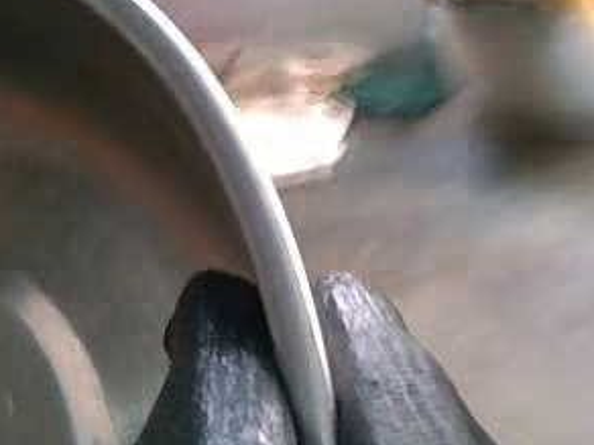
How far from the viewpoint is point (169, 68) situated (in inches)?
3.54

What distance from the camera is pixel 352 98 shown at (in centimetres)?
47.3

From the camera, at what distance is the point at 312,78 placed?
0.504m

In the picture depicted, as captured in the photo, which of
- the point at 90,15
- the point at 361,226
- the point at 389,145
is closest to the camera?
the point at 90,15

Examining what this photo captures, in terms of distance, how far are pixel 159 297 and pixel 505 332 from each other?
171mm

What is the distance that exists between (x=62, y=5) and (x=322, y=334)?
6.1 cm

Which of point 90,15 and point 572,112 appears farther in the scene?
point 572,112

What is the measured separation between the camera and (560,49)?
13.98 inches

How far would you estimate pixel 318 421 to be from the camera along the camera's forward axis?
0.072 metres

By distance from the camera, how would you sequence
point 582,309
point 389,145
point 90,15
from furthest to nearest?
1. point 389,145
2. point 582,309
3. point 90,15

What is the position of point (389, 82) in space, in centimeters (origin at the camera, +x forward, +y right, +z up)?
(47.2, 5.1, 7.9)

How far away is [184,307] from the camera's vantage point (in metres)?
0.082

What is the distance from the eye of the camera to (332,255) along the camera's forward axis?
34.7cm

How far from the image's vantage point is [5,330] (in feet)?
0.453

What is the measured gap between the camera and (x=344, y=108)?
467mm

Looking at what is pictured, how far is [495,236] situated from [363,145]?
12.3 centimetres

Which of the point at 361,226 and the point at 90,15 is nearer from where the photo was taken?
the point at 90,15

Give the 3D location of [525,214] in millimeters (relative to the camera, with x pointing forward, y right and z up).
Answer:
(333, 89, 3)

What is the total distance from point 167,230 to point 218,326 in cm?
5.5

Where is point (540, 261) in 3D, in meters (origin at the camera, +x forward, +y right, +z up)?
(0.304, 0.086, -0.014)

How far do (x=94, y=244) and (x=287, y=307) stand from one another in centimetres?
6.9

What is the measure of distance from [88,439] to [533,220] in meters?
0.239
